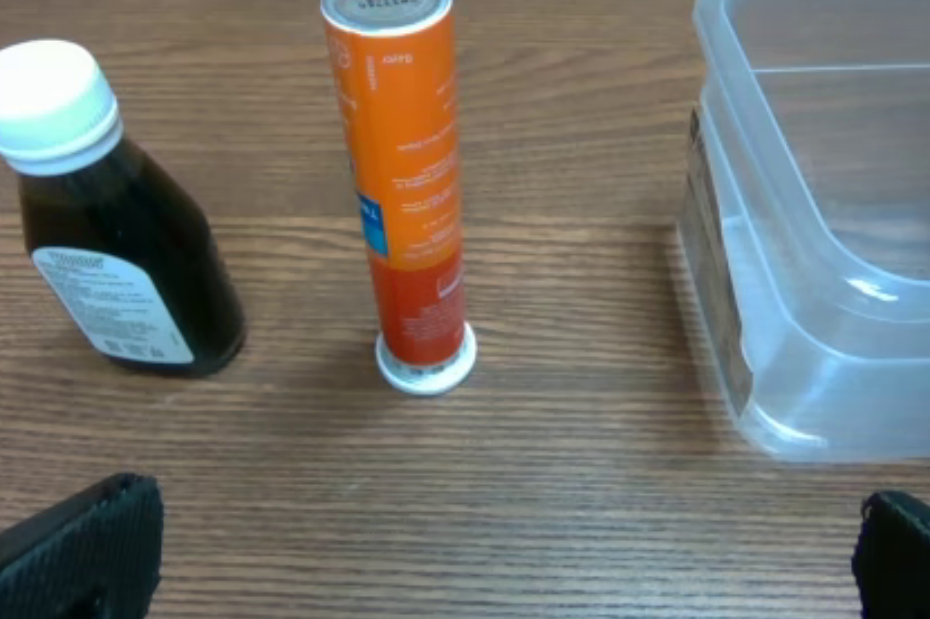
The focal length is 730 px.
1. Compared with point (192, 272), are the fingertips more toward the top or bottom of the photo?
bottom
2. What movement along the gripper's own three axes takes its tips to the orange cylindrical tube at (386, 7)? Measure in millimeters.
24 left, then 53 up, then 86 forward
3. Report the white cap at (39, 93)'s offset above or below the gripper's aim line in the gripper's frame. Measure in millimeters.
33 up
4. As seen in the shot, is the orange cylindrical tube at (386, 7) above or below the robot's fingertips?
above
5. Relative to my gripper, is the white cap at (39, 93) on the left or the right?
left
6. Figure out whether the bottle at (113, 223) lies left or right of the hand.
left
